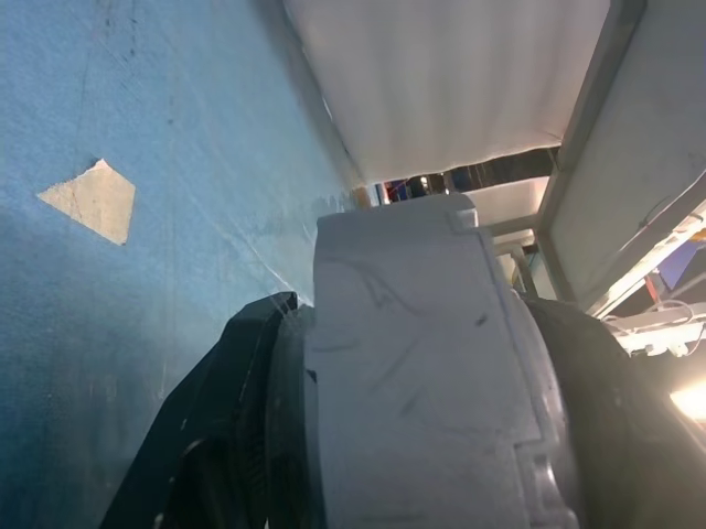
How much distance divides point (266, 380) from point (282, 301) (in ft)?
0.090

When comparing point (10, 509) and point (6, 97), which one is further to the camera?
point (6, 97)

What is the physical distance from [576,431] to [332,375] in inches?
1.42

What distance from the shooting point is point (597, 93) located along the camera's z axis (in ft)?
1.941

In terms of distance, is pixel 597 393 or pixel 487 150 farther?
pixel 487 150

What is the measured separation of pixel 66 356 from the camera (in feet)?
0.338

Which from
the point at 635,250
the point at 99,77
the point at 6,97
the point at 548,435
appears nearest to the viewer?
the point at 548,435

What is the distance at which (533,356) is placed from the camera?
63 mm

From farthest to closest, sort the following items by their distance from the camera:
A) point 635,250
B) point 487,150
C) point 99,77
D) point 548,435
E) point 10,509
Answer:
point 487,150
point 635,250
point 99,77
point 10,509
point 548,435

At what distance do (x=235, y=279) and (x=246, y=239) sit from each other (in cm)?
3.6

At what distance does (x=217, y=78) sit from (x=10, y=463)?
225 mm

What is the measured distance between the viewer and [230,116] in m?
0.259

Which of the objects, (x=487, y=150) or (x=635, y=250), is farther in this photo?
(x=487, y=150)

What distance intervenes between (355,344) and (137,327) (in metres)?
0.094

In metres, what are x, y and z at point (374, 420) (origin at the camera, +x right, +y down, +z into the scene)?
(0.003, 0.021, 0.059)

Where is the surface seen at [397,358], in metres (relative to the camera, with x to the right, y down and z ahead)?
(0.006, 0.013, 0.062)

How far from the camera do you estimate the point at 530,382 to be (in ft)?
0.198

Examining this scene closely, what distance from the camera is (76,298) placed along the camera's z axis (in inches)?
4.36

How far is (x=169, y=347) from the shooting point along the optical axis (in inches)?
5.67

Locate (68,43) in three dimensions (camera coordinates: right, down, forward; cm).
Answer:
(-8.9, -7.0, 13.4)

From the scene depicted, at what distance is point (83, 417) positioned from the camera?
10.3 centimetres

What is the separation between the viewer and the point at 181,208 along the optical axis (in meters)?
0.178

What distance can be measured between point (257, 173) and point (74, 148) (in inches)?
6.58
